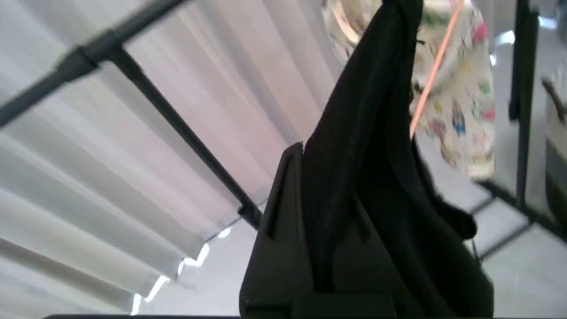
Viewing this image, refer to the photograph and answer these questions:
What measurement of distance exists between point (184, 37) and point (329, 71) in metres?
0.626

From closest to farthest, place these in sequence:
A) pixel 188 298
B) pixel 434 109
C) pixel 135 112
pixel 434 109, pixel 135 112, pixel 188 298

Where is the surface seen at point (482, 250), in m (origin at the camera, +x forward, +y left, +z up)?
(0.995, -0.704, -0.314)

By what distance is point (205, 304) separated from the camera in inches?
53.54

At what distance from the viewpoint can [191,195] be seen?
1.329 m

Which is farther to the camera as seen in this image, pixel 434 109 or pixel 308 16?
pixel 308 16

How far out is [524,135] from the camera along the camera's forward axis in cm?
78.2

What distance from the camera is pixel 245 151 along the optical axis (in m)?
1.327

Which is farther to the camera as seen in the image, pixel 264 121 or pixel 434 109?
pixel 264 121

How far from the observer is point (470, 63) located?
0.441 metres

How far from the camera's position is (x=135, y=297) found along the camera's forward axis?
1511 millimetres

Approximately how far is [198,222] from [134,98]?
0.702 metres

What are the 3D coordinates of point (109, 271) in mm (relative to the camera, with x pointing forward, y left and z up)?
(1352, 807, -525)

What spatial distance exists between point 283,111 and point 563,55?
1361 mm

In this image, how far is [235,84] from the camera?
3.686 ft

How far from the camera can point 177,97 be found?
1.058 m

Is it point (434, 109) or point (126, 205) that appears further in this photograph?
point (126, 205)

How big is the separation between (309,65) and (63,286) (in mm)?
1449

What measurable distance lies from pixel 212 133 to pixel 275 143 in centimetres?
32.2

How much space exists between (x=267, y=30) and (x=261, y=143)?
19.55 inches

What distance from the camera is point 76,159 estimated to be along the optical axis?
1007 mm

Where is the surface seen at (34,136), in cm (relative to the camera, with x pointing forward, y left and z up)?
(91.2, 78.2, 7.5)

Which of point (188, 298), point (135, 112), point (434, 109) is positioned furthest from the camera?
point (188, 298)
